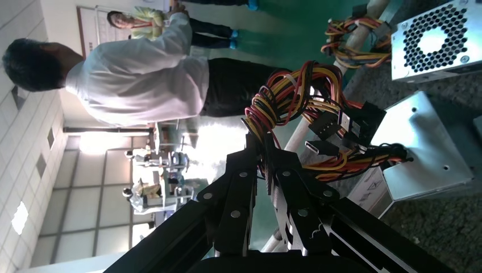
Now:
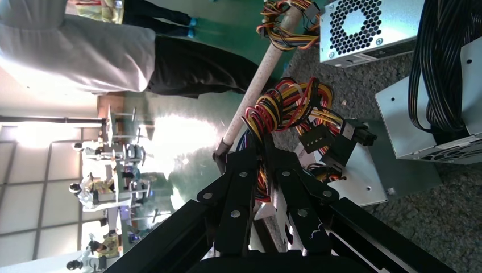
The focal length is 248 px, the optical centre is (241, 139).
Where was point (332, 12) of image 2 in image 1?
[405, 30]
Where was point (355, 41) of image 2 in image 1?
[434, 59]
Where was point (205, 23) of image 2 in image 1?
[247, 34]
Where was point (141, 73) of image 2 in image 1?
[198, 90]
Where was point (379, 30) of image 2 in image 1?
[464, 48]
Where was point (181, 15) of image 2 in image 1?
[223, 28]
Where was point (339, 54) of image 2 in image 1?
[415, 72]
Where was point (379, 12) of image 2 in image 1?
[465, 29]
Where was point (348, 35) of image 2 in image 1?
[425, 53]
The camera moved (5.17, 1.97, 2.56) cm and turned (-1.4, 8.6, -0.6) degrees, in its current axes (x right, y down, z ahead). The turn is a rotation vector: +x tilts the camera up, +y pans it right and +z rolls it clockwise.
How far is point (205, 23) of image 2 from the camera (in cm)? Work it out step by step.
Same point in image 1: (247, 34)
Lens distortion: small
Without the rotation = (247, 34) rotated by (1.4, -8.6, 0.6) degrees = (211, 26)
Parallax in x = 211 - 205 = 6 px, too small to triangulate
Estimated depth ≈ 231.9 cm
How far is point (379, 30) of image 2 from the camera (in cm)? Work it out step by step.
Same point in image 1: (464, 48)
Lens distortion: small
Without the rotation = (464, 48) rotated by (1.4, -8.6, 0.6) degrees = (407, 53)
Parallax in x = 407 - 379 = 28 px
Pixels from centre = 407 - 241 = 166 px
Depth = (focal length * move right - pixels from centre * move ahead) / parallax = (248 * 5.17 - 166 * 2.56) / 28 = (1282.16 - 424.96) / 28 = 857.2 / 28 = 30.6 cm
